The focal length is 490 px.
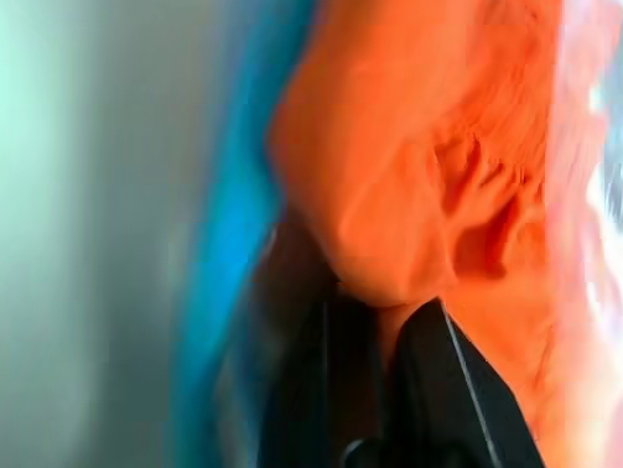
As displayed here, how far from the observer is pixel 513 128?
0.368 feet

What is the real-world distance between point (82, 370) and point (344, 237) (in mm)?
45

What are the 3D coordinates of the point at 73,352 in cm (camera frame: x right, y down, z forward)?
(-3.6, 1.8, 7.4)

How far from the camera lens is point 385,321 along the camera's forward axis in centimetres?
7.1

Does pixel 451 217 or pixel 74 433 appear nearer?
pixel 74 433

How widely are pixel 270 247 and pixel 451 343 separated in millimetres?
32

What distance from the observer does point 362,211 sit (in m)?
0.070

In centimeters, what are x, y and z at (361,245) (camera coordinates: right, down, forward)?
(0.7, 0.2, 7.0)

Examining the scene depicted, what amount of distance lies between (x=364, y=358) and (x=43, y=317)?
1.89 inches

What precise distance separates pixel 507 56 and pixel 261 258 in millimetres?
80

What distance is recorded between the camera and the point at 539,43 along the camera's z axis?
122 millimetres

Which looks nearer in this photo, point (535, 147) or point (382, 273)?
point (382, 273)

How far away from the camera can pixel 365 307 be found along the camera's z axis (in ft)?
0.234

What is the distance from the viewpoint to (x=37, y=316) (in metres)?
0.072

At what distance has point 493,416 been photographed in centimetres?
6.3

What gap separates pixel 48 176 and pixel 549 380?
11.9 cm

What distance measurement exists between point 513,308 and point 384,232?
0.054m

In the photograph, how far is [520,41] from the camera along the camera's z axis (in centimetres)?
11.8

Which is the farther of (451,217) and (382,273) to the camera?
(451,217)

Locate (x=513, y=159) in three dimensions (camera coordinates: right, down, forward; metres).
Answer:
(0.046, -0.017, 0.111)

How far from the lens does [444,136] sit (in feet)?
0.332
